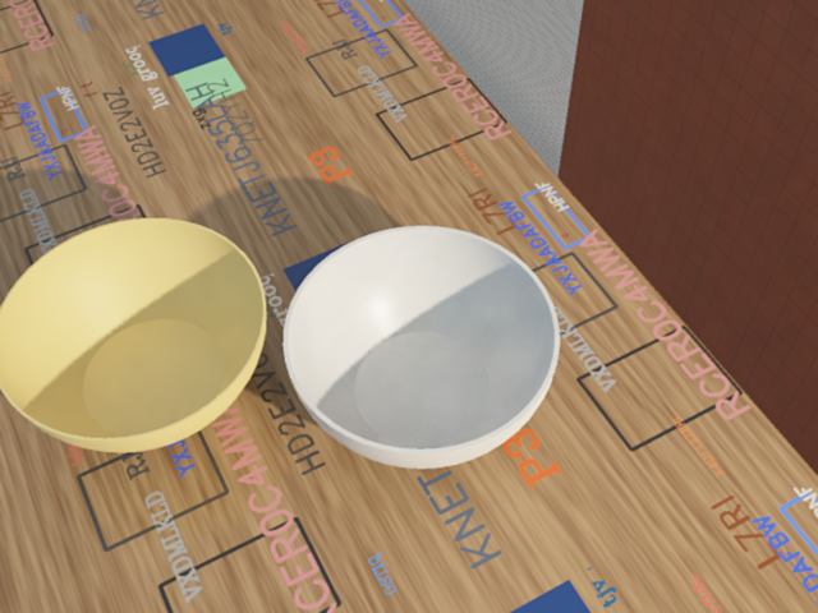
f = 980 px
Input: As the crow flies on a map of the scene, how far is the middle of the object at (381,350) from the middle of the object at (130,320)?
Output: 12.6 cm
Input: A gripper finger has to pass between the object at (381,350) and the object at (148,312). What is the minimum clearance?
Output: 0.8 cm
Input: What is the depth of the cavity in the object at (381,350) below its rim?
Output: 4.7 cm
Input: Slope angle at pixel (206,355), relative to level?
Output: 0°
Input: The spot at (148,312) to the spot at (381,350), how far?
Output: 11.6 cm
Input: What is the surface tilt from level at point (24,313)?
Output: 72°
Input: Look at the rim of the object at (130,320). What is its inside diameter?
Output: 11.5 cm
